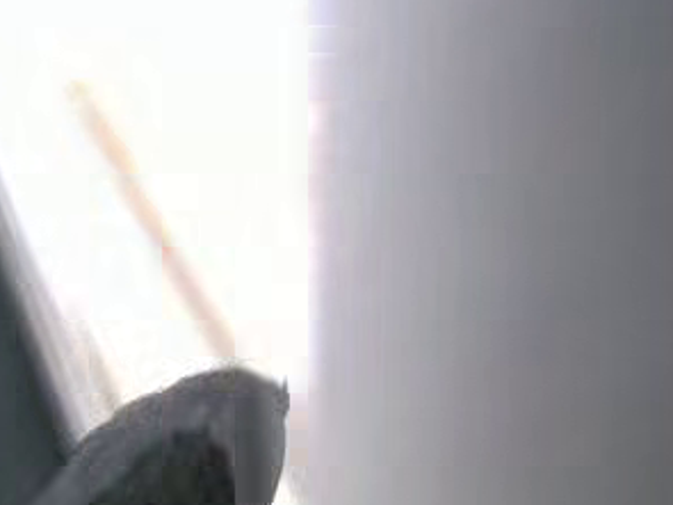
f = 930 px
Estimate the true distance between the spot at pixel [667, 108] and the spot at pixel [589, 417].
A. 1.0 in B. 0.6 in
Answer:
A.
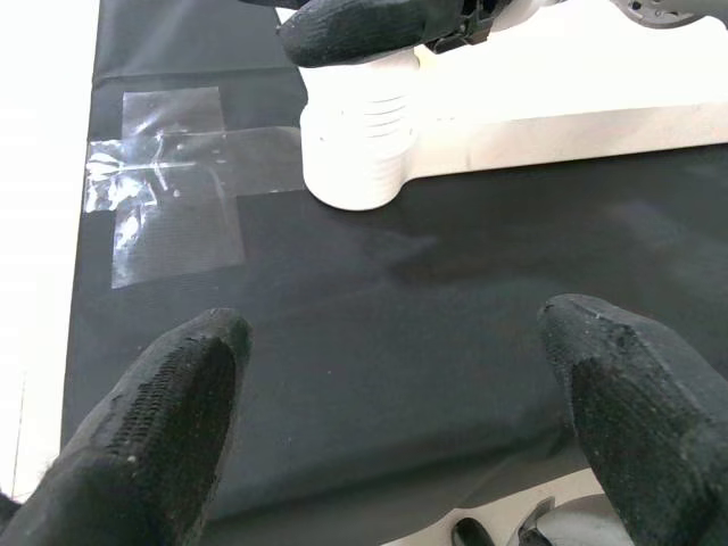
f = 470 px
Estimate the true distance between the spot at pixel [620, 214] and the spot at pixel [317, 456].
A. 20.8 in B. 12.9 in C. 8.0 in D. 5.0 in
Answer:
C.
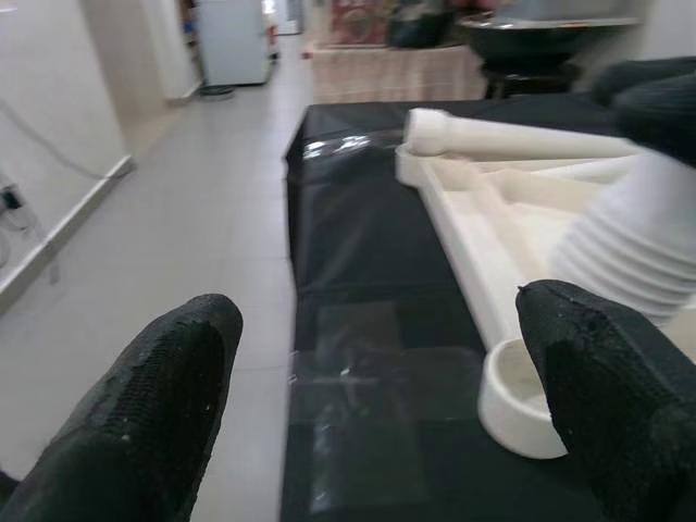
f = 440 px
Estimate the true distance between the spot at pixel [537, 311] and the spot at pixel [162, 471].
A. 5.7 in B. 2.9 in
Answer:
B.
